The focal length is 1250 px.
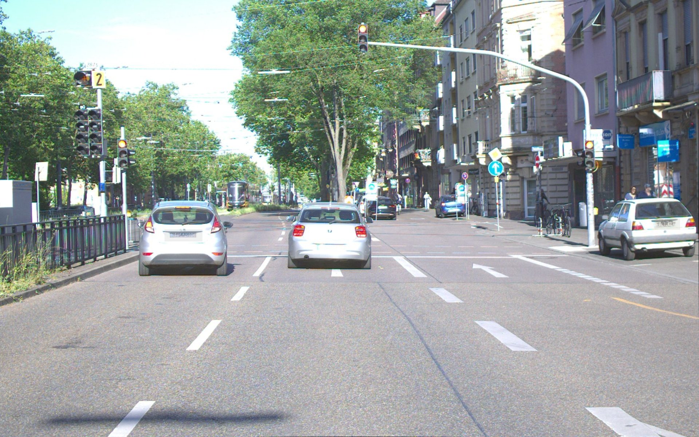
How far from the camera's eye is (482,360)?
1167 cm

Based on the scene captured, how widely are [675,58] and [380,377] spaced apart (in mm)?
32853

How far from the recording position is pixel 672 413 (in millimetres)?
8931

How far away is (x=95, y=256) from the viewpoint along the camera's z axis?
83.9 feet

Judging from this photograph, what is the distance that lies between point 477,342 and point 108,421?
5425 millimetres

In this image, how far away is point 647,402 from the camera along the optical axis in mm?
9546

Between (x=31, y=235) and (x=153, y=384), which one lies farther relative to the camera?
(x=31, y=235)

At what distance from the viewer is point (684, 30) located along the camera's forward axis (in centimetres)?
3943

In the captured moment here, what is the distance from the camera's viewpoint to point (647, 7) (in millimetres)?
43144

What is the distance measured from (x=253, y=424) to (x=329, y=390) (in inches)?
56.5

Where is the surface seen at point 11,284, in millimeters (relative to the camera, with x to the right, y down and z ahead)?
(-4917, 1018, 18265)

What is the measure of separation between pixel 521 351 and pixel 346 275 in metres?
11.7

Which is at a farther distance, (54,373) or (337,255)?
(337,255)

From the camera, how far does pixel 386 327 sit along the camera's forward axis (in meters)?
14.6

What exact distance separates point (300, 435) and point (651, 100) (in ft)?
115

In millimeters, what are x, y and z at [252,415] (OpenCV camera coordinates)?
(-676, 1428, 8915)

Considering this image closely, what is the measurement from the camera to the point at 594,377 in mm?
10724

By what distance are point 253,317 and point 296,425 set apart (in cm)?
728

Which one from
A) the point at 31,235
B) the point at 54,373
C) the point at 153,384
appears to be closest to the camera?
the point at 153,384

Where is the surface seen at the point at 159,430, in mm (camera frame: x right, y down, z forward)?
(-1227, 1406, 8162)

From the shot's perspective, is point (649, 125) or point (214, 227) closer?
point (214, 227)

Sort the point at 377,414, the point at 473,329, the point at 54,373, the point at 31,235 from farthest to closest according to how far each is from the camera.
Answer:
the point at 31,235 → the point at 473,329 → the point at 54,373 → the point at 377,414

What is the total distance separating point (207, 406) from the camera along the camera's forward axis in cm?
919
